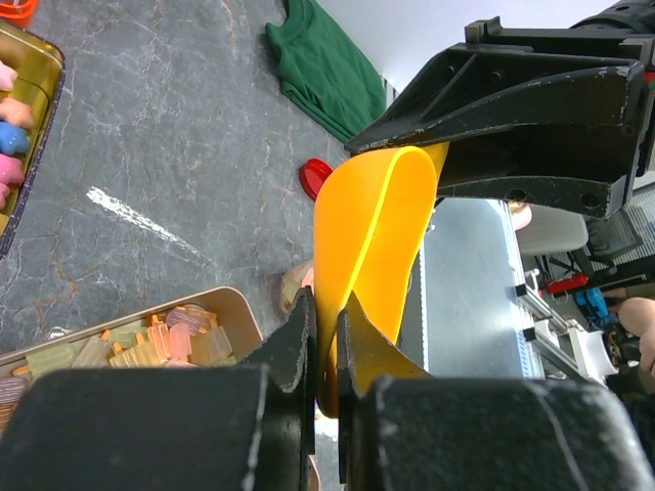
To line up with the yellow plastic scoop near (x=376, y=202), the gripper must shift right.
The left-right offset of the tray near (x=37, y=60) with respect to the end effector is 21.2 cm left.
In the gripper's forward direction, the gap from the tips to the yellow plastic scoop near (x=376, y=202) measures 2.1 cm.
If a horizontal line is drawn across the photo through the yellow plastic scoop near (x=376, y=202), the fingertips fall below it.
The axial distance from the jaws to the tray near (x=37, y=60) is 20.6 cm.
